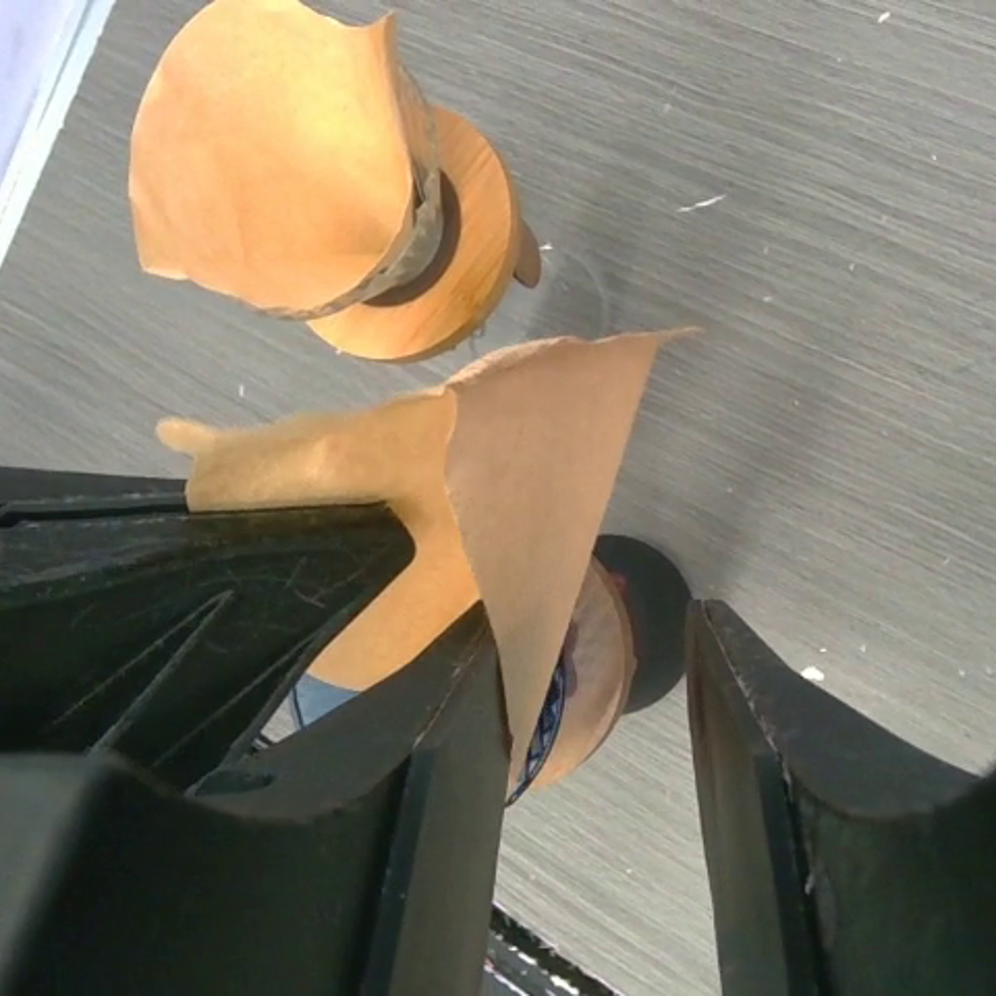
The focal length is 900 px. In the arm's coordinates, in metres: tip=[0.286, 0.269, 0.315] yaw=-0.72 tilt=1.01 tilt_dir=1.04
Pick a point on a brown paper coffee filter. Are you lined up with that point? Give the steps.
Brown paper coffee filter: at (281, 129)
Where the gripper would land if lowered vertically: (789, 610)
Error right in the picture ≈ -0.151 m
Error up in the picture ≈ 0.169 m
Picture right, in the arm's axes = (cos(yaw), sin(yaw)) = (cos(-0.72), sin(-0.72)) = (0.752, -0.659)
Picture up, in the arm's axes = (-sin(yaw), cos(yaw)) = (0.659, 0.752)
Move = error right × picture right + error up × picture up = -0.151 × (0.752, -0.659) + 0.169 × (0.659, 0.752) = (-0.002, 0.227) m
New position = tip + move = (0.286, 0.269) + (-0.002, 0.227) = (0.284, 0.496) m
Distance to move = √((-0.002)² + 0.227²) = 0.227 m
Lined up (within 0.02 m)? 0.227 ≥ 0.02, so no
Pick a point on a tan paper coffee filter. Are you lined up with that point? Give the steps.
Tan paper coffee filter: at (488, 451)
Where the gripper would land if lowered vertically: (789, 610)
Error right in the picture ≈ -0.011 m
Error up in the picture ≈ 0.026 m
Picture right, in the arm's axes = (cos(yaw), sin(yaw)) = (cos(-0.72), sin(-0.72)) = (0.752, -0.659)
Picture up, in the arm's axes = (-sin(yaw), cos(yaw)) = (0.659, 0.752)
Move = error right × picture right + error up × picture up = -0.011 × (0.752, -0.659) + 0.026 × (0.659, 0.752) = (0.009, 0.027) m
New position = tip + move = (0.286, 0.269) + (0.009, 0.027) = (0.295, 0.296) m
Distance to move = √(0.009² + 0.027²) = 0.028 m
Lined up (within 0.02 m)? 0.028 ≥ 0.02, so no
